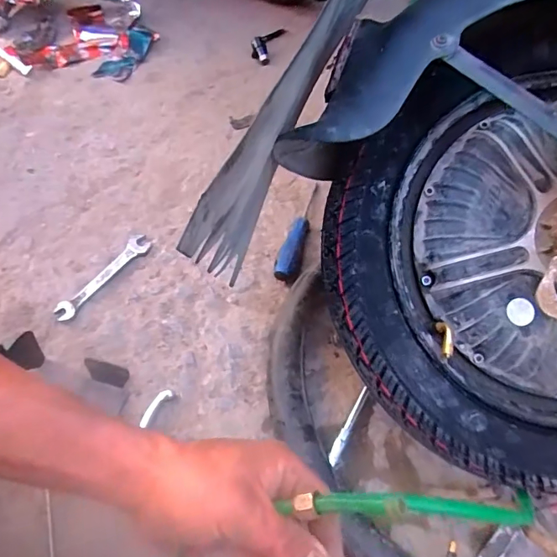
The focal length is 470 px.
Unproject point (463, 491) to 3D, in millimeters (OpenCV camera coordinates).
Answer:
(183, 210, 463)

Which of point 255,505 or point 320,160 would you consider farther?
point 320,160

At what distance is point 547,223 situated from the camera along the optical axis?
12.96 inches

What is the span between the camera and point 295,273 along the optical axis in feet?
2.003

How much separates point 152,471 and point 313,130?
242 mm

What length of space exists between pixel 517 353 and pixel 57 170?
714 millimetres

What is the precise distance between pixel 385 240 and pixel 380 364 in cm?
9.2

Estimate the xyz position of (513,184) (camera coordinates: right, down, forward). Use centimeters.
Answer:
(17.2, -6.8, 34.2)

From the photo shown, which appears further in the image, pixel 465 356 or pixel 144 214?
pixel 144 214

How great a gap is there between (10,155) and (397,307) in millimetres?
712

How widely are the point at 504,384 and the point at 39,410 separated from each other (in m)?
0.314

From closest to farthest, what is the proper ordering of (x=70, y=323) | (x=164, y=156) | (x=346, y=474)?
(x=346, y=474), (x=70, y=323), (x=164, y=156)

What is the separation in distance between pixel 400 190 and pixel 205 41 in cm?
76.6

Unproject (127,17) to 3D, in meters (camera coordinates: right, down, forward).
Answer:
(-0.311, -0.537, 0.962)

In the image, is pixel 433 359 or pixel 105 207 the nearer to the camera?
pixel 433 359

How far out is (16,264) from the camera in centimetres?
65.4

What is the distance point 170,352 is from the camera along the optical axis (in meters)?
0.572

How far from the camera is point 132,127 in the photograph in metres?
0.797

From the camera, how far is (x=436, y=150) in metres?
0.363

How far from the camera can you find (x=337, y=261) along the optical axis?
35.3 centimetres

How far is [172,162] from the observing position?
0.744 metres

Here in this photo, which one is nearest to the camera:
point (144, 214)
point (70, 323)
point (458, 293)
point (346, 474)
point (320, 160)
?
point (458, 293)

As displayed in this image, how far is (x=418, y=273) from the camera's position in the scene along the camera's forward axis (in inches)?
13.99
